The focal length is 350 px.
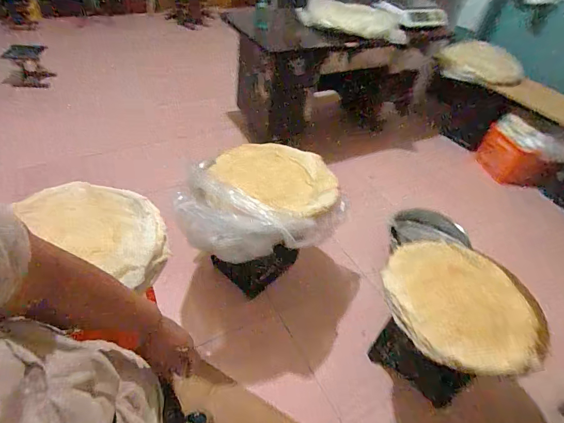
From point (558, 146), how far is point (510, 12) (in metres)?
0.815

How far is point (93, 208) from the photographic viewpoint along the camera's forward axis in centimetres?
105.3

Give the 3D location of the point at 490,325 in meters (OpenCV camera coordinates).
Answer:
(0.626, 0.342, 1.118)

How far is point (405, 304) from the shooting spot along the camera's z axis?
112.4cm

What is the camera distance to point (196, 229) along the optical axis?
122.3cm

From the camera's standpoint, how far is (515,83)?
2214 mm

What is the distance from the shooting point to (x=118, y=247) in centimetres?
101.1

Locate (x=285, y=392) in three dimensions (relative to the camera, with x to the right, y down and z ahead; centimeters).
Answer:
(1.1, 75.6, 150.3)

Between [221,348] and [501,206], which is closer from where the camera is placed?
[221,348]

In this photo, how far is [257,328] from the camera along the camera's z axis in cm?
166.6

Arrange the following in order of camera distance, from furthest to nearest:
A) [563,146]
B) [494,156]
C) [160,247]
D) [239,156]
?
[494,156] > [563,146] > [239,156] > [160,247]

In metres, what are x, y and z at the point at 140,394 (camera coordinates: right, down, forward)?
(-0.206, 0.265, 0.506)

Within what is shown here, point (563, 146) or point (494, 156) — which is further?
point (494, 156)

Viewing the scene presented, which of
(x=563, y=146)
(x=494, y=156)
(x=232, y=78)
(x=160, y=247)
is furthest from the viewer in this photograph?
(x=494, y=156)

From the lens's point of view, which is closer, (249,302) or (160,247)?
(160,247)

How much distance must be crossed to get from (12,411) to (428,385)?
4.925 ft

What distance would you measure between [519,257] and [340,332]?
1.461 meters

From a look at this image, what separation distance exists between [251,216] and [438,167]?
200.1 centimetres

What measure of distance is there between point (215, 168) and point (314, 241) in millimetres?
553

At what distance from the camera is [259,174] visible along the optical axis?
5.175ft

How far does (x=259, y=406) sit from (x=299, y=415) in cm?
21.5

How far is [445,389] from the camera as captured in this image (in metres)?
1.372

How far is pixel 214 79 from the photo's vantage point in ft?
4.309
